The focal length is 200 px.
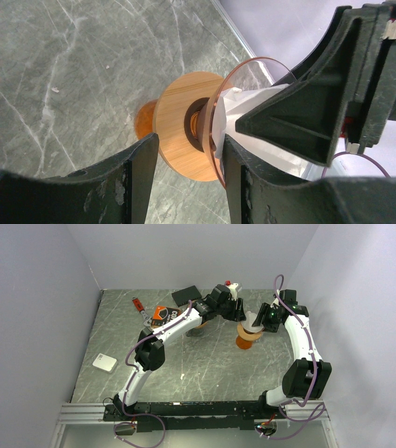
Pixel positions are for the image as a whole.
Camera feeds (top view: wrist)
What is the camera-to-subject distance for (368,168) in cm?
57.3

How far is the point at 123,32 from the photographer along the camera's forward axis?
0.326 metres

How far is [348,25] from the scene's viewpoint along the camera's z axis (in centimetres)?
10.5

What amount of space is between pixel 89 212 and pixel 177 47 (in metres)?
0.352

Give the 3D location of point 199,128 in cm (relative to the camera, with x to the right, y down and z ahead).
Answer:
(0.1, 1.5, 20.7)

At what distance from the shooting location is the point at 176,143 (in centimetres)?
20.0

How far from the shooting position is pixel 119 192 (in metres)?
0.075

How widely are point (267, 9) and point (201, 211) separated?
428 millimetres

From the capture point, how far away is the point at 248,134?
0.149 m

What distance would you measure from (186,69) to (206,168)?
0.220 meters

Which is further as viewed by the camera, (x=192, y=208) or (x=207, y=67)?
(x=207, y=67)

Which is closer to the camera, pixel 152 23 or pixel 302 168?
pixel 302 168

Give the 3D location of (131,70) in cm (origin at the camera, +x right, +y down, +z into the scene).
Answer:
(-10.7, -7.0, 32.6)

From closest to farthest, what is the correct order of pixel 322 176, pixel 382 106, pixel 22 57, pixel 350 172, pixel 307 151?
pixel 382 106 < pixel 307 151 < pixel 22 57 < pixel 322 176 < pixel 350 172

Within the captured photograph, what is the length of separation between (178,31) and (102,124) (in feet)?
0.710

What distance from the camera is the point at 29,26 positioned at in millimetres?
264

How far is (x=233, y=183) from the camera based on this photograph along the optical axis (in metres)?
0.099

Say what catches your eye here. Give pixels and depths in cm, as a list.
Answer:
- wooden collar (175, 113): 20.3 cm
- white coffee filter (243, 104): 13.8 cm
